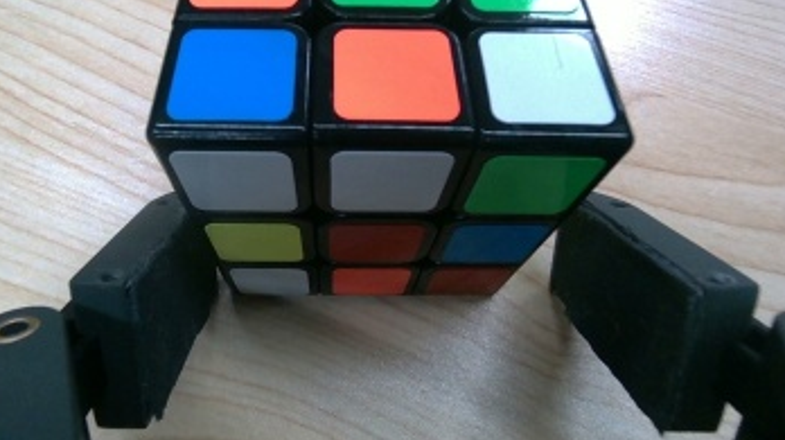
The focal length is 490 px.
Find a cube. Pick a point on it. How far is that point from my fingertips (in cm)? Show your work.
Where the fingertips would meet: pixel (382, 224), depth ≈ 11.2 cm
Cube: pixel (386, 109), depth ≈ 5.1 cm
Forward = object depth - fingertip depth = 5.1 - 11.2 = -6.1 cm
Right of the fingertips ≈ -0.4 cm
Down from the fingertips ≈ -1.7 cm
Total distance = √(forward² + right² + down²) = √((-6.1)² + (-0.4)² + (-1.7)²) = 6.3 cm
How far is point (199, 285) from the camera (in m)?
0.08
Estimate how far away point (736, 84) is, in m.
0.14
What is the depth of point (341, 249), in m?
0.07
